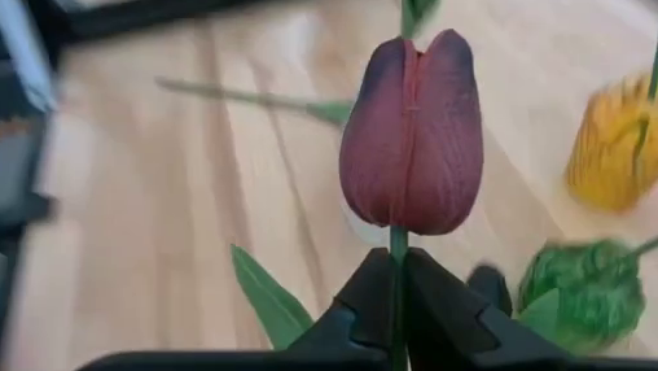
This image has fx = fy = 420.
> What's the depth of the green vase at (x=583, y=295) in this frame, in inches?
The green vase at (x=583, y=295) sits about 8.7 inches away.
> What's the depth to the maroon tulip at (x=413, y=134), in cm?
Maybe 9.6 centimetres.
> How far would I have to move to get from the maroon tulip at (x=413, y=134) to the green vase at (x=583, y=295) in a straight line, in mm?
Roughly 191 millimetres.
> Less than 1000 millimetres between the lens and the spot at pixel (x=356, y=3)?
yes
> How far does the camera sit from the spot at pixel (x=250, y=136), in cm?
It's roughly 41.2 centimetres from the lens.
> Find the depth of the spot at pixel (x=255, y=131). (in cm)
Depth: 41.6 centimetres.
